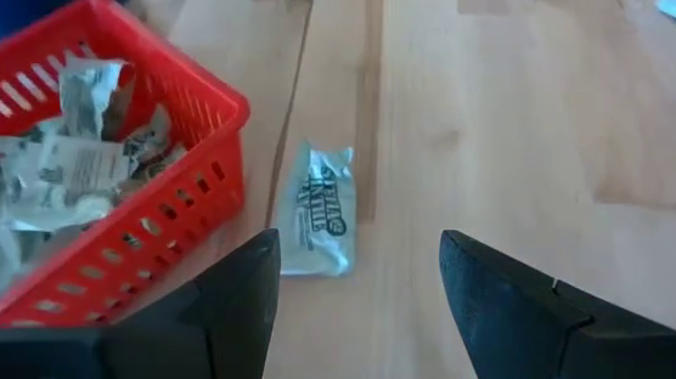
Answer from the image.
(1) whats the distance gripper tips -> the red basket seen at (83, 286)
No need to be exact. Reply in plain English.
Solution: About 84 millimeters from the red basket seen at (83, 286).
